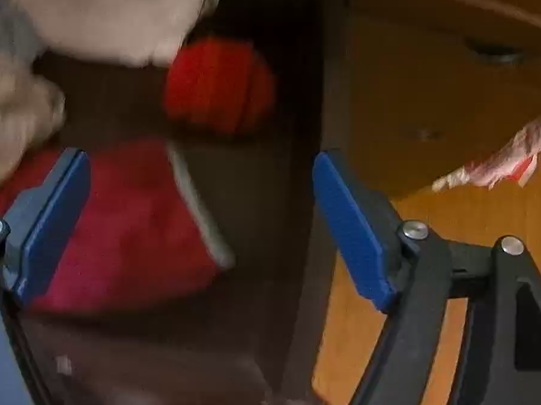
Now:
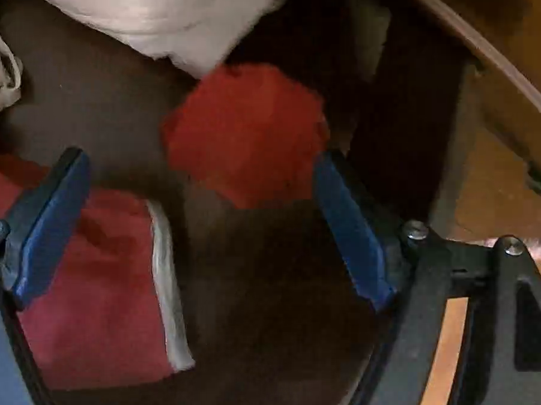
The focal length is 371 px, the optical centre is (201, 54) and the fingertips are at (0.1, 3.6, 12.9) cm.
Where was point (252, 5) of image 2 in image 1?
[192, 11]
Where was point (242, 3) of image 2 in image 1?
[186, 12]
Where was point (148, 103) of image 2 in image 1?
[148, 93]
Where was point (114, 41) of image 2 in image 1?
[115, 63]
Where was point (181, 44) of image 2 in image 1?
[155, 50]
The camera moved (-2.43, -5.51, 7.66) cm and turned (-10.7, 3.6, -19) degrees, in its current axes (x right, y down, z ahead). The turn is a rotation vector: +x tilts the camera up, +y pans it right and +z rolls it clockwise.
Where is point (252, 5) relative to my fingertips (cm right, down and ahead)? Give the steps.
Match in image 1: (192, 11)
Lens distortion: small
Corrected for the turn = (192, 11) rotated by (10.7, -3.6, 19) degrees = (195, -65)
Shift in y = -65 - 5 = -70 px
Pixels from centre = -65 - 54 = -119 px
Depth = (focal length * move down - pixels from centre * move ahead) / shift = (371 * (-5.51) - (-119) * 7.66) / (-70) = (-2044.21 - (-911.54)) / (-70) = -1132.67 / (-70) = 16.2 cm
Right of the camera = (x - centre x) * depth / focal length = (252 - 201) * 16.2 / 371 = 2.2 cm
Down from the camera = (y - centre y) * depth / focal length = (5 - 54) * 16.2 / 371 = -2.1 cm
From the fingertips = (right, down, depth) - fingertips = (2.2, -2.1, 16.2) - (0.1, 3.6, 12.9) = (2.1, -5.7, 3.3) cm
Would closing now pinch that exact spot? no
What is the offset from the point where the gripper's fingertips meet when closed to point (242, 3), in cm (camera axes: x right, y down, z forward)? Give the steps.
Match in image 1: (186, 12)
Lens distortion: small
Corrected for the turn = (186, 12) rotated by (10.7, -3.6, 19) degrees = (189, -66)
Shift in y = -66 - 3 = -69 px
Pixels from centre = -66 - 54 = -120 px
Depth = (focal length * move down - pixels from centre * move ahead) / shift = (371 * (-5.51) - (-120) * 7.66) / (-69) = (-2044.21 - (-919.2)) / (-69) = -1125.01 / (-69) = 16.3 cm
Right of the camera = (x - centre x) * depth / focal length = (242 - 201) * 16.3 / 371 = 1.8 cm
Down from the camera = (y - centre y) * depth / focal length = (3 - 54) * 16.3 / 371 = -2.2 cm
From the fingertips = (right, down, depth) - fingertips = (1.8, -2.2, 16.3) - (0.1, 3.6, 12.9) = (1.7, -5.8, 3.4) cm
Would closing now pinch that exact spot? no
